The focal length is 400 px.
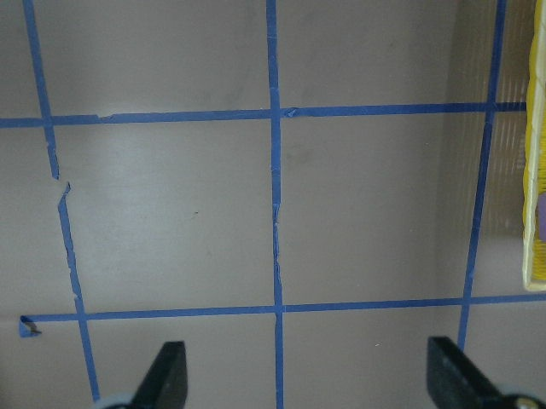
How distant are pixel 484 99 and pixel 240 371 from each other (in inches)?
17.27

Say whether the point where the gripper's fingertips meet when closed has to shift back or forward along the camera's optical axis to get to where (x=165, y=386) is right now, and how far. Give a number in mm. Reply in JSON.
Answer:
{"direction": "back", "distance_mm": 43}

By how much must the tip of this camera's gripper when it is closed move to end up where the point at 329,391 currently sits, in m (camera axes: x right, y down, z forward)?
(0.062, 0.192, 0.371)

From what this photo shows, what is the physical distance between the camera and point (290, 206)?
45.5 centimetres

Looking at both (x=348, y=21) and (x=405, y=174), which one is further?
(x=405, y=174)

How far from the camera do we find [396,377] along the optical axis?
52.8 cm

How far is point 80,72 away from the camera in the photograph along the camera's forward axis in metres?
0.406

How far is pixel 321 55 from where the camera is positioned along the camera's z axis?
0.409 metres

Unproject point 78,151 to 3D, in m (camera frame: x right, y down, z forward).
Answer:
(-0.212, -0.059, 0.429)

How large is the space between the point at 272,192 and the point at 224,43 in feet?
0.541

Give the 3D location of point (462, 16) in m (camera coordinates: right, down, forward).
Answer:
(0.192, -0.193, 0.402)

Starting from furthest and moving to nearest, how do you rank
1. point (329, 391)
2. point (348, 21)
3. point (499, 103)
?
point (329, 391) → point (499, 103) → point (348, 21)

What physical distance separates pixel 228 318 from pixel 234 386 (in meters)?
0.103

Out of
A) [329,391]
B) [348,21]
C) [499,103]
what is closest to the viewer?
[348,21]

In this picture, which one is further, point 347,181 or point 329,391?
point 329,391

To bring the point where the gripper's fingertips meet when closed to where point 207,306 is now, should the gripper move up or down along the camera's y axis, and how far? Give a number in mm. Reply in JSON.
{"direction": "down", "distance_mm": 66}

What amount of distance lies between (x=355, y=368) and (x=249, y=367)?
139 millimetres

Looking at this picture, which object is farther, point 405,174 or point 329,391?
point 329,391

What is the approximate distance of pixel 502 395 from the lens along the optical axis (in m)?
0.112

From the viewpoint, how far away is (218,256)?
47.0 cm

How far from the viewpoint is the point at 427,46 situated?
41.0cm

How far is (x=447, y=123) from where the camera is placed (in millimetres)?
433

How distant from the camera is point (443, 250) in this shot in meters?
0.477

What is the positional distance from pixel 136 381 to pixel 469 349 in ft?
1.441

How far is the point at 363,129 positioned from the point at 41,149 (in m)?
0.349

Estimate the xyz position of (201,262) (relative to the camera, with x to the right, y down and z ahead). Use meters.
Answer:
(-0.086, 0.068, 0.471)

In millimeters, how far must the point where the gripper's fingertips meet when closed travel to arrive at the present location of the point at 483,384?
68
